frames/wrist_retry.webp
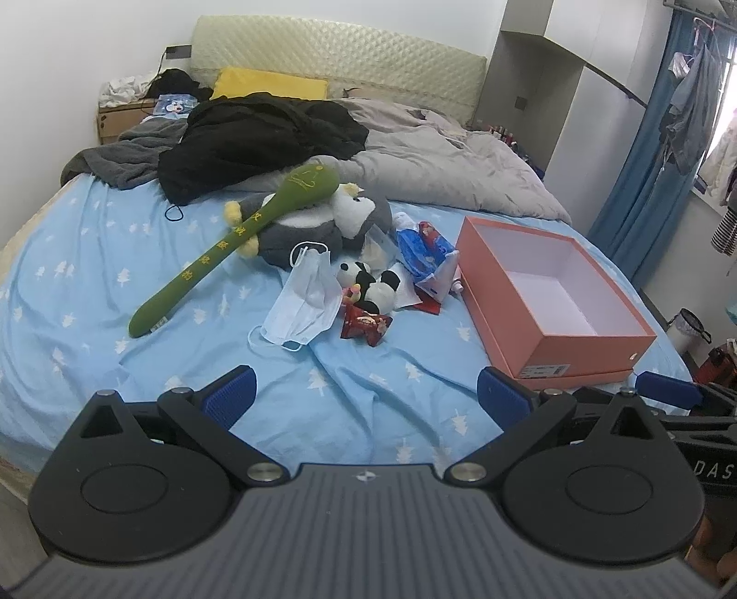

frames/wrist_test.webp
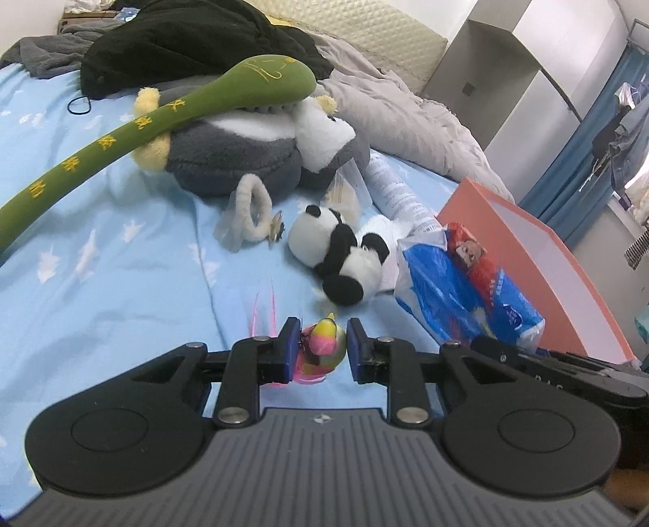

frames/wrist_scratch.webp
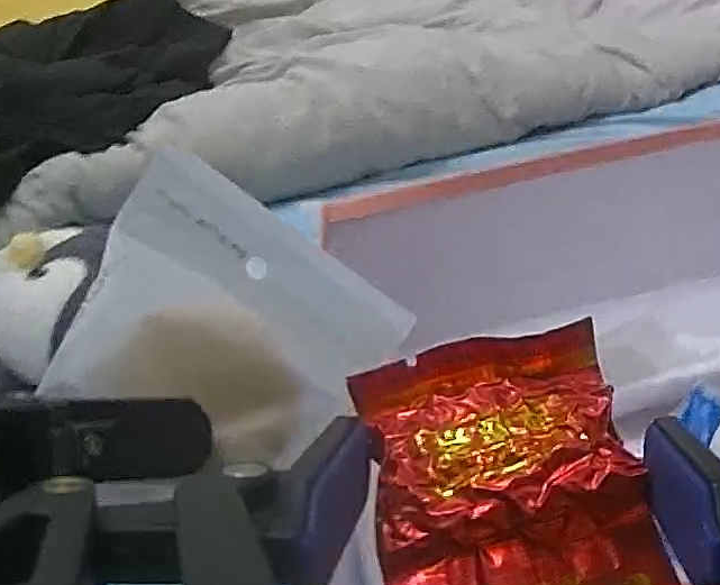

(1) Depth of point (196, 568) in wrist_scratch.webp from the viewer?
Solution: About 77 millimeters.
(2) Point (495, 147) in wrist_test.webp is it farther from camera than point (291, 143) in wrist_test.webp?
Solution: yes
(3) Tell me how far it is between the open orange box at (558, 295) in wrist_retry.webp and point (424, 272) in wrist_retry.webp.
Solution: Best guess: 369 millimeters.
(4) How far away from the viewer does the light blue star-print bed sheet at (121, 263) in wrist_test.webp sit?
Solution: Maybe 206 millimeters.
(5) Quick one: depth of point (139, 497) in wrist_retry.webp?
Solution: The camera is 44 millimeters from point (139, 497) in wrist_retry.webp.
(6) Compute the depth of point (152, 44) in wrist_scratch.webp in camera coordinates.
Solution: It's 1050 millimeters away.
